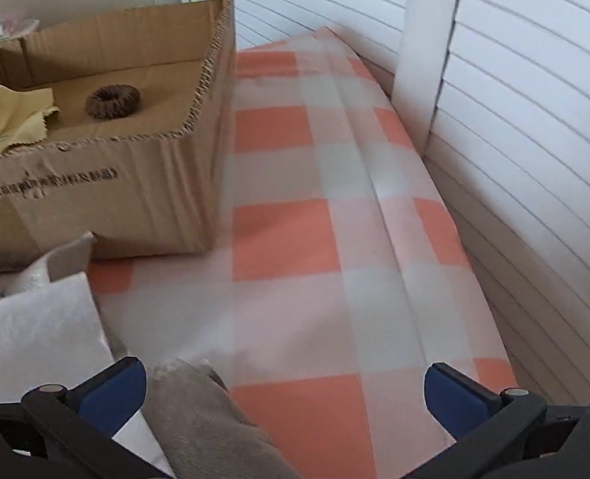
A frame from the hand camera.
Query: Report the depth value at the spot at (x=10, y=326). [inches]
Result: 5.6
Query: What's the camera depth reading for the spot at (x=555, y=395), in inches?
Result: 11.8
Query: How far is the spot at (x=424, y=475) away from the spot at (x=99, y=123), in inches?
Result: 12.4
